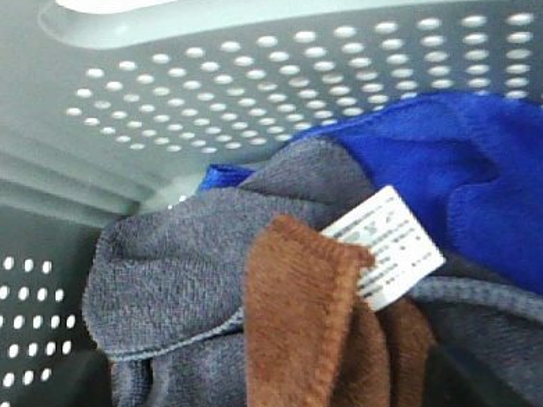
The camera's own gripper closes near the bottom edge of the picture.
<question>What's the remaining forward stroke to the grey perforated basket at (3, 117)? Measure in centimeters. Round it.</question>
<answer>10 cm.</answer>
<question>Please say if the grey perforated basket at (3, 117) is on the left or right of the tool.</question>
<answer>I'd say left.</answer>
